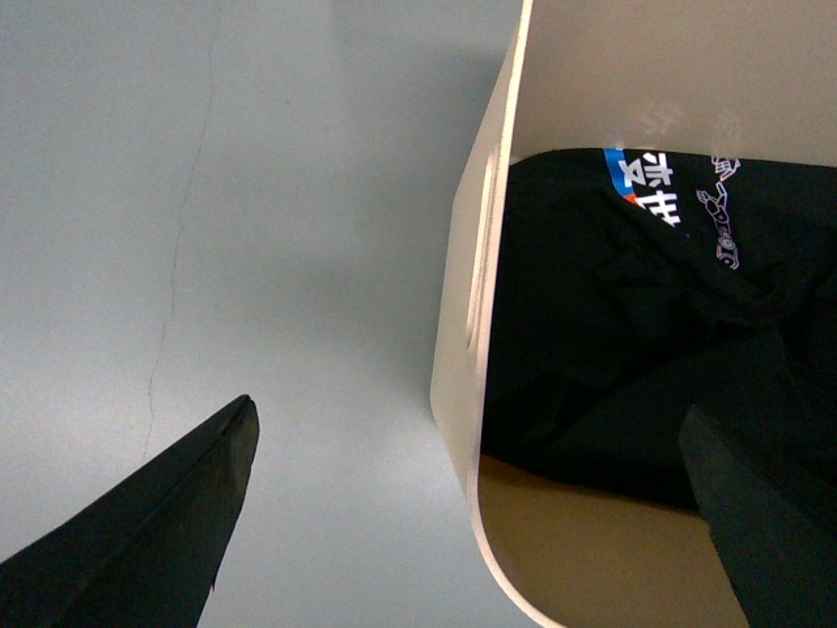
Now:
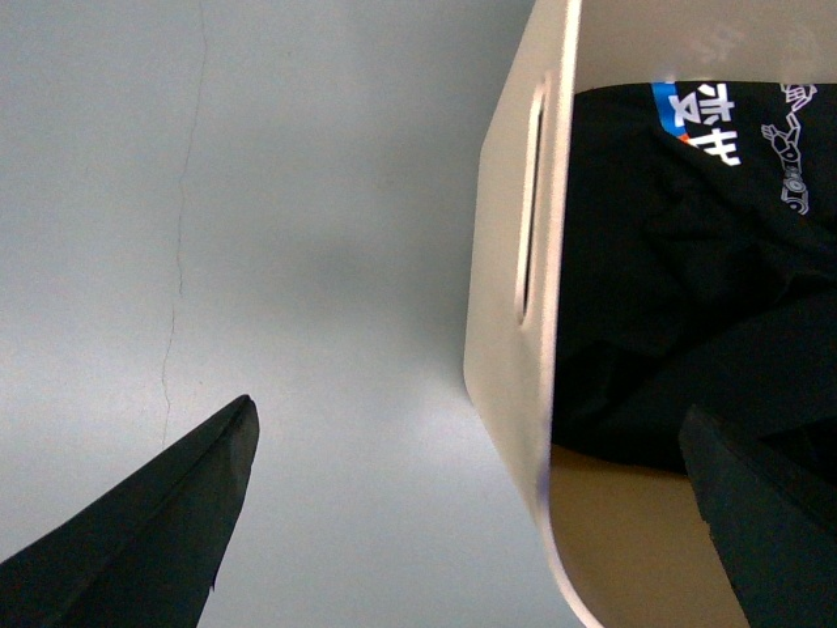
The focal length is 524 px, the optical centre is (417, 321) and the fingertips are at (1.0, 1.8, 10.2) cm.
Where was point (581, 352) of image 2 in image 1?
[534, 381]
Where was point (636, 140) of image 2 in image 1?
[589, 196]
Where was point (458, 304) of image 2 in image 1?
[428, 332]
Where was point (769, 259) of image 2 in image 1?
[697, 306]
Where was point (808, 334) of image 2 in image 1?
[733, 373]
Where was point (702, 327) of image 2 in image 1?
[643, 364]
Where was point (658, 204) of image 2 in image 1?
[606, 254]
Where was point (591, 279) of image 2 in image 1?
[543, 316]
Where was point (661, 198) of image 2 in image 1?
[609, 248]
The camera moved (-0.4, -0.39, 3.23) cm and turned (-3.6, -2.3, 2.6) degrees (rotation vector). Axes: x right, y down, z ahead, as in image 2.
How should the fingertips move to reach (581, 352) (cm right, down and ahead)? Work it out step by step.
Same point in image 1: (534, 381)
Lens distortion: small
Without the rotation = (534, 381) rotated by (3.6, 2.3, -2.6) degrees = (558, 342)
Shift in x = 558 - 581 = -23 px
Pixels from centre = 558 - 417 = 141 px
Depth = (focal length * move right - pixels from centre * move ahead) / shift = (524 * (-0.4) - 141 * 3.23) / (-23) = (-209.6 - 455.43) / (-23) = -665.03 / (-23) = 28.9 cm
Right of the camera = (x - centre x) * depth / focal length = (581 - 417) * 28.9 / 524 = 9.0 cm
Down from the camera = (y - centre y) * depth / focal length = (352 - 321) * 28.9 / 524 = 1.7 cm
Offset = (right, down, depth) - fingertips = (9.0, 1.7, 28.9) - (1.0, 1.8, 10.2) = (8.0, -0.1, 18.7) cm
Is that point where the fingertips would close? no
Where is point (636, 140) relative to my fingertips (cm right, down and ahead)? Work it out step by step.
Same point in image 1: (589, 196)
Lens distortion: small
Without the rotation = (589, 196) rotated by (3.6, 2.3, -2.6) degrees = (609, 150)
Shift in x = 609 - 636 = -27 px
Pixels from centre = 609 - 417 = 192 px
Depth = (focal length * move right - pixels from centre * move ahead) / shift = (524 * (-0.4) - 192 * 3.23) / (-27) = (-209.6 - 620.16) / (-27) = -829.76 / (-27) = 30.7 cm
Right of the camera = (x - centre x) * depth / focal length = (636 - 417) * 30.7 / 524 = 12.8 cm
Down from the camera = (y - centre y) * depth / focal length = (140 - 321) * 30.7 / 524 = -10.6 cm
Offset = (right, down, depth) - fingertips = (12.8, -10.6, 30.7) - (1.0, 1.8, 10.2) = (11.8, -12.4, 20.5) cm
Is that point where the fingertips would close? no
